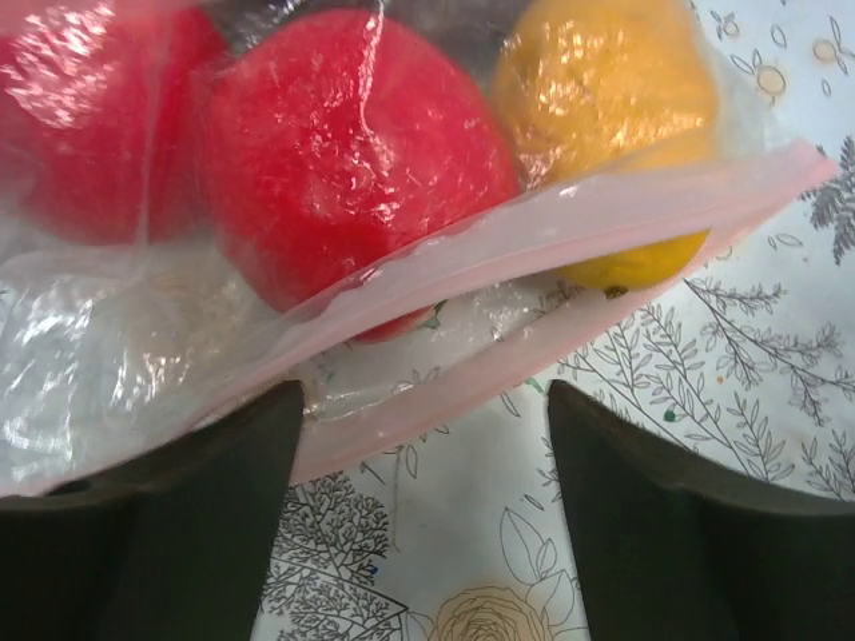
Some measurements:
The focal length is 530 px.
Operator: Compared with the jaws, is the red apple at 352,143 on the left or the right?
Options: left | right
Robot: left
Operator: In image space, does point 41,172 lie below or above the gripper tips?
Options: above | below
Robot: above
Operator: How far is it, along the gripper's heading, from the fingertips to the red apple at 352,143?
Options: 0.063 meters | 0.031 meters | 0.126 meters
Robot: 0.031 meters
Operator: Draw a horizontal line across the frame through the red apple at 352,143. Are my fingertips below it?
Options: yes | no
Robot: yes
